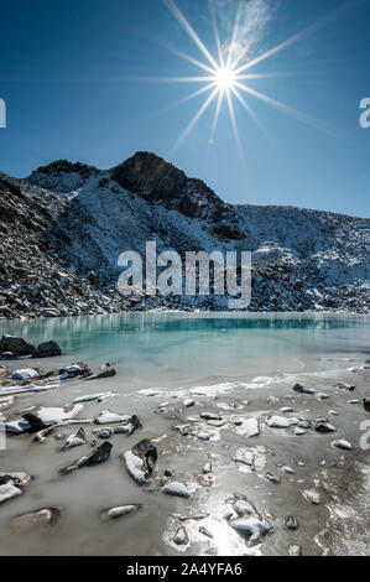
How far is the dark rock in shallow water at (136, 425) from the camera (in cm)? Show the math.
Edge pixels: (134, 414), (133, 433)
Real size ≈ 27.8 cm
Size in pixels = sqrt((134 - 133)^2 + (433 - 414)^2) = 19 px
Focal length ≈ 260 px
Distance from the camera = focal length * real size / size in pixels = 260 * 27.8 / 19 = 380.4 cm
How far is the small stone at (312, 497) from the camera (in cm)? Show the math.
Edge pixels: (302, 491), (320, 503)
Real size ≈ 19.8 cm
Size in pixels = sqrt((320 - 302)^2 + (503 - 491)^2) = 22 px
Distance from the camera = focal length * real size / size in pixels = 260 * 19.8 / 22 = 234.0 cm
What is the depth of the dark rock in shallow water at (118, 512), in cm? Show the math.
Edge pixels: (101, 516), (141, 506)
Real size ≈ 33.2 cm
Size in pixels = sqrt((141 - 101)^2 + (516 - 506)^2) = 41 px
Distance from the camera = focal length * real size / size in pixels = 260 * 33.2 / 41 = 210.5 cm
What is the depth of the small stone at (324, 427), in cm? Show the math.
Edge pixels: (314, 428), (335, 428)
Real size ≈ 30.7 cm
Size in pixels = 335 - 314 = 21 px
Distance from the camera = focal length * real size / size in pixels = 260 * 30.7 / 21 = 380.1 cm
